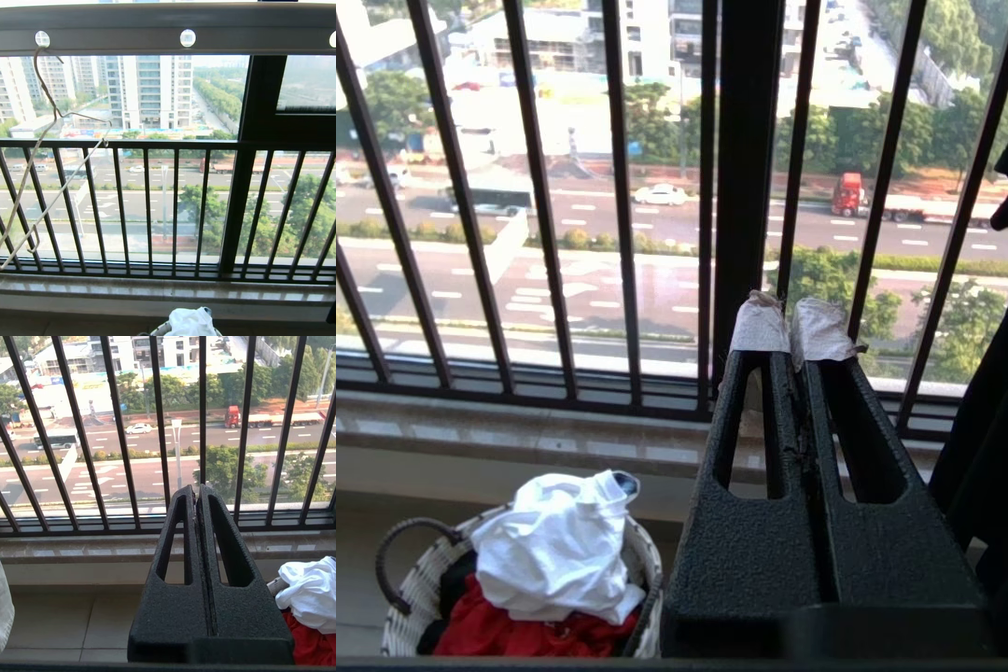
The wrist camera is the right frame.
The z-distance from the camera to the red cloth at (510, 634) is 832 millimeters.
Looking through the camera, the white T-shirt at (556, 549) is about 845 millimeters away.
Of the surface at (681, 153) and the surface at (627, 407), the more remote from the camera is the surface at (627, 407).
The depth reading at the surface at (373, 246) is 1093 millimeters.
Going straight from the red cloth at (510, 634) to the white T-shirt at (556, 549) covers 120 millimeters.
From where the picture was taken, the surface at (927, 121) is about 798 millimeters away.
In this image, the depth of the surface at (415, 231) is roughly 1057 millimeters.
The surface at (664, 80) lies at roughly 833 millimeters from the camera.
